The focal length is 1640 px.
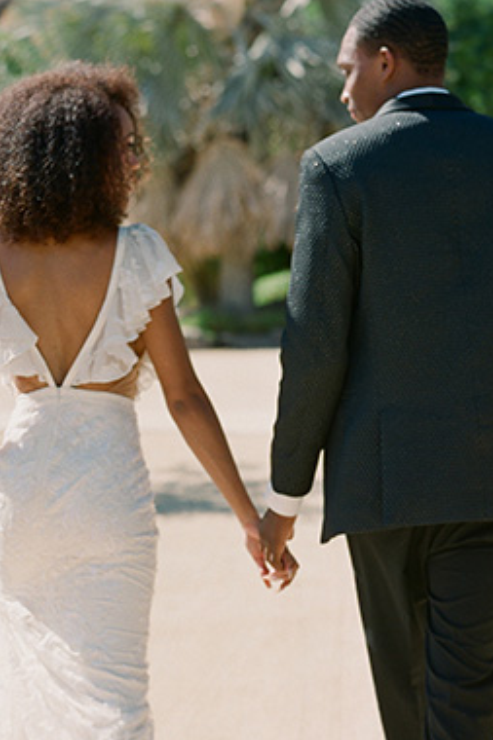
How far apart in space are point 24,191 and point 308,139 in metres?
21.0

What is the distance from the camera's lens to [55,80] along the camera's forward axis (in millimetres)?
3226

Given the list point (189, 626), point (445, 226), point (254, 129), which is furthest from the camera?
point (254, 129)

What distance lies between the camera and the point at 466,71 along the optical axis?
27101 millimetres

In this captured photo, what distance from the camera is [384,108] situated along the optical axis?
3062 mm

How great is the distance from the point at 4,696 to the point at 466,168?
1353 millimetres

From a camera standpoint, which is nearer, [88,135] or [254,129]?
[88,135]

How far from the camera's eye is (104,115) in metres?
3.19

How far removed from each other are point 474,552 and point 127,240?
884 mm

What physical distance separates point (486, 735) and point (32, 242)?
125 centimetres

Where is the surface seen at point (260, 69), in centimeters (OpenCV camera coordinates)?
(20, -434, 2393)

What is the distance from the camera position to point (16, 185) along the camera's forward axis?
3115 millimetres

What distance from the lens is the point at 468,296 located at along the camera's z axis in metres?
2.95

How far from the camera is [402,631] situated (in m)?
3.12

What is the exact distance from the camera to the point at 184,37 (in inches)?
945

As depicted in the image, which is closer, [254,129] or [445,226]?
[445,226]

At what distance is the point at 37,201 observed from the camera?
310 cm

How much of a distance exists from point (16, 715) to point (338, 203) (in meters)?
1.18

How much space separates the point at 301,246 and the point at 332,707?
2.63 metres

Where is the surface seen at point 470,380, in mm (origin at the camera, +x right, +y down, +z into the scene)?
(403, 19, 2956)

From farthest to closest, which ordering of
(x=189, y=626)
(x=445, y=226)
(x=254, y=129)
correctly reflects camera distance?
(x=254, y=129) > (x=189, y=626) > (x=445, y=226)

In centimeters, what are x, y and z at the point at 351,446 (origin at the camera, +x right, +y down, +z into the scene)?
(19, 14, 300)
